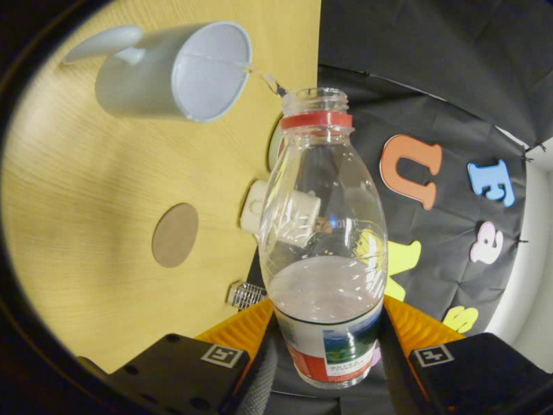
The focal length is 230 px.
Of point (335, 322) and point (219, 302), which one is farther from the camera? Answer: Point (219, 302)
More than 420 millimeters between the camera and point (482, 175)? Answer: Yep
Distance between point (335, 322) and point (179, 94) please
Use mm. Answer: 155 millimeters
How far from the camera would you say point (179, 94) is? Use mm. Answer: 104 millimeters
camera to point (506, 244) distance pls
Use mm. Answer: 736 millimeters
